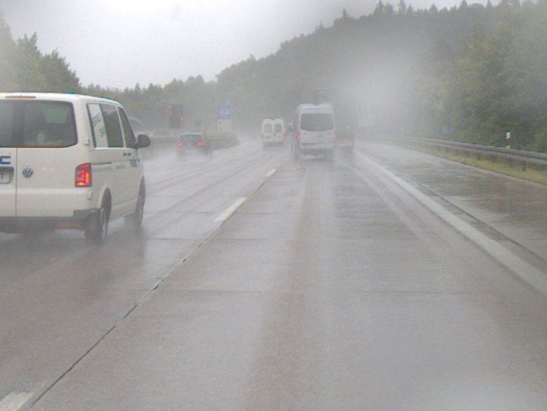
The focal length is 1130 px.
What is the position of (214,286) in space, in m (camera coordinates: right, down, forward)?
(-0.56, 0.73, 10.88)

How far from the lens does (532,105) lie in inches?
2278

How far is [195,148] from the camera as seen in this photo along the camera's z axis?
6034cm

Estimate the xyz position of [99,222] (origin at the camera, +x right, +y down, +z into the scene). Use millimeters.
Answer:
(-2164, 194, 14244)

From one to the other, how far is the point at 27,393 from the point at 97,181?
2.36m

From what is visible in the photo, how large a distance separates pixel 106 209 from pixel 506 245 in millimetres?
5192

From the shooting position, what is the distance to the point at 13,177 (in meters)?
12.9

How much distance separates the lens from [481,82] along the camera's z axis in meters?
69.1

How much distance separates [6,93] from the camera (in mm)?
13029

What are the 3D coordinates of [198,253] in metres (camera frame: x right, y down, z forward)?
(-0.86, 0.53, 13.28)

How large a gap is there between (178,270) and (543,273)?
382 cm

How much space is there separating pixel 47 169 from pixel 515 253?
18.4 feet

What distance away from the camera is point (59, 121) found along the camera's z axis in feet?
42.6

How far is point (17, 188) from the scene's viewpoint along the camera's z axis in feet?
42.5

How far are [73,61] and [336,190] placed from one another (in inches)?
2269

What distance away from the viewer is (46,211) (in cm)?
1295

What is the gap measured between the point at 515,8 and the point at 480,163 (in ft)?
81.7

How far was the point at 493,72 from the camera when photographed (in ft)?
214
